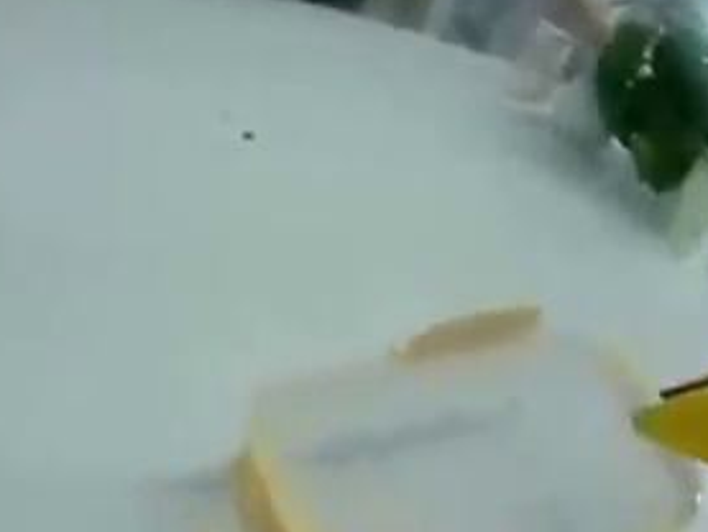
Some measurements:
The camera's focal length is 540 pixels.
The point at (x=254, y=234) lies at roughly 328 mm from the camera.
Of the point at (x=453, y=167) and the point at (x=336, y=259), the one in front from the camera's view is the point at (x=336, y=259).
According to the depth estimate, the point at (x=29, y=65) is 424 mm from the camera.
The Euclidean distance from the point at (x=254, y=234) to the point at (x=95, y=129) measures 160 mm.
